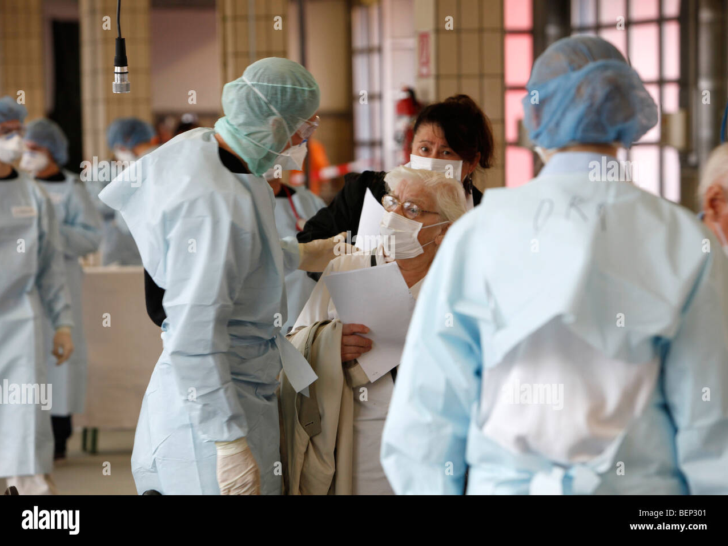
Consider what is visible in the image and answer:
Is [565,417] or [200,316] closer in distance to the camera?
[565,417]

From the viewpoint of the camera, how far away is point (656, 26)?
8.15 metres

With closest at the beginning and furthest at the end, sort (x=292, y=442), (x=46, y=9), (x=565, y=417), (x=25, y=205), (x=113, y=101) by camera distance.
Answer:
(x=565, y=417) → (x=292, y=442) → (x=25, y=205) → (x=113, y=101) → (x=46, y=9)

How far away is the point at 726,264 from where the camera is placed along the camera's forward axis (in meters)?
1.36

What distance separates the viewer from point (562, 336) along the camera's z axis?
138 cm

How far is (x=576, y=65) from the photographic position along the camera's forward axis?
4.68 ft

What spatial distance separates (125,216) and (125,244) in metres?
4.39

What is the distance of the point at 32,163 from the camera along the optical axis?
17.2 ft

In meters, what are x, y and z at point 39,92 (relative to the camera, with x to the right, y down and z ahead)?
(-4.24, -2.36, 10.88)

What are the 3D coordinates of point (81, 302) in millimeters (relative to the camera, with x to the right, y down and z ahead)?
(-1765, 188, 5215)

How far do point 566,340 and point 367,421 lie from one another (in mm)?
955

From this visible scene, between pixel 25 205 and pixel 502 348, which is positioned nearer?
pixel 502 348

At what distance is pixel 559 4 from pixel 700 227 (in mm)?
8129

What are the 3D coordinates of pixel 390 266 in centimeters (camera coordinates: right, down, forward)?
(7, -2, 216)

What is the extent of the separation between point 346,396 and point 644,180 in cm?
701

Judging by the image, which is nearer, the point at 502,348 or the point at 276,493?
the point at 502,348

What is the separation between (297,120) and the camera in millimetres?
2109

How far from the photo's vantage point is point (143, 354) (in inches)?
200

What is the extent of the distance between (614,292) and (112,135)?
5782mm

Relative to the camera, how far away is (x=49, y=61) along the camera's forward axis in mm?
14463

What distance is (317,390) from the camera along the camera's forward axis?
2.21m

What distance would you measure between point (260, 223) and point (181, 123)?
4.43m

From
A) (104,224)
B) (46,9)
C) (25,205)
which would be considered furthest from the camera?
(46,9)
